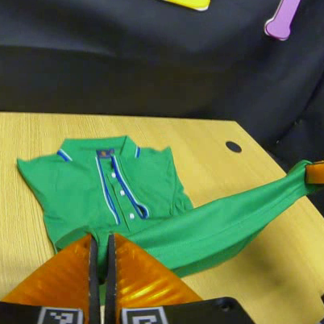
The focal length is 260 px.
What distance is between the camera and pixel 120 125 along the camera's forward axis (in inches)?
23.55

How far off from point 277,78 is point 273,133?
0.890 feet

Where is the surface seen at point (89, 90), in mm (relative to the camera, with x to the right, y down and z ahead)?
(-160, -182, 539)

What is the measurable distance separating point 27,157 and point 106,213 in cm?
18.6

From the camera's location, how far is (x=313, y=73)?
32.25 inches

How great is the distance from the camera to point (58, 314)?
64mm

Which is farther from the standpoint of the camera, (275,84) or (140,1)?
(275,84)

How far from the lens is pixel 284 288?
0.378m

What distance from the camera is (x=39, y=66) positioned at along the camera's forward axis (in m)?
0.439

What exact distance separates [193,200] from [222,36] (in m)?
0.452

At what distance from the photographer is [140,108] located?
0.648 meters

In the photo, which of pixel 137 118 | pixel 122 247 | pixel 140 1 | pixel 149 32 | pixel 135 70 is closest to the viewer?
pixel 122 247

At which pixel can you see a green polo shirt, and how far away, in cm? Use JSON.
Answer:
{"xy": [109, 187], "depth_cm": 43.5}

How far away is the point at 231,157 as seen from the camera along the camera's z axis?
2.157 feet

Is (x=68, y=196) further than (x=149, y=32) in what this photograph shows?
No

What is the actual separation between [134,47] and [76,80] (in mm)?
151

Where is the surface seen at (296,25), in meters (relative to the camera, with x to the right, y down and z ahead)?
(0.467, -0.462, 0.633)

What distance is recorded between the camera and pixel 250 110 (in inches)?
33.26
